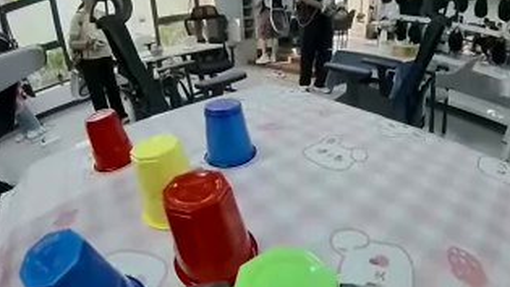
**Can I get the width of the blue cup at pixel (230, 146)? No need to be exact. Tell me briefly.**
The blue cup at pixel (230, 146): about 2 inches.

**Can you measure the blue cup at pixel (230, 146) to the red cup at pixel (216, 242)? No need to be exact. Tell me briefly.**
Approximately 7 inches.

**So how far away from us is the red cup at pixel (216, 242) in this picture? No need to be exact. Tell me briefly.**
Its depth is about 6 inches.

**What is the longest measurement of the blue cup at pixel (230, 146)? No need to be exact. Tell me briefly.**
Roughly 3 inches.

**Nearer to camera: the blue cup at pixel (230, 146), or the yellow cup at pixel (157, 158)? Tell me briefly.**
The yellow cup, by the look of it.

